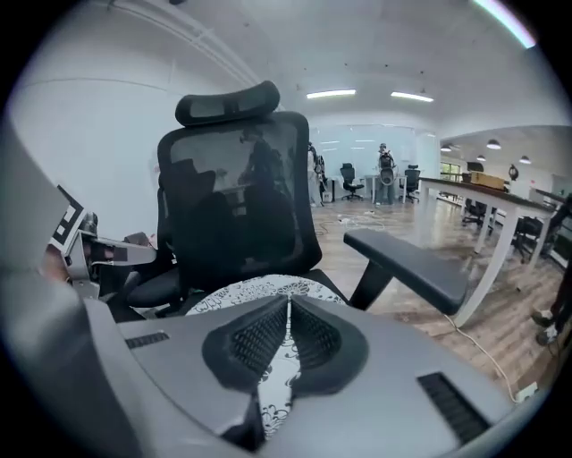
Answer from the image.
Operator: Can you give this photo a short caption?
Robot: A wide-angle view of a black mesh office chair in a bright room with a wood-look floor.
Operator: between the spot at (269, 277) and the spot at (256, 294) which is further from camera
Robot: My answer is the spot at (269, 277).
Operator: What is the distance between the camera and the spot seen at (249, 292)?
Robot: 34.6 centimetres from the camera.
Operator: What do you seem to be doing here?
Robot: I seem to be handling, or reaching for, a black-and-white patterned item at an office chair.
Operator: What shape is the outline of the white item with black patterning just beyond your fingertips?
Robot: Rounded, like a disc
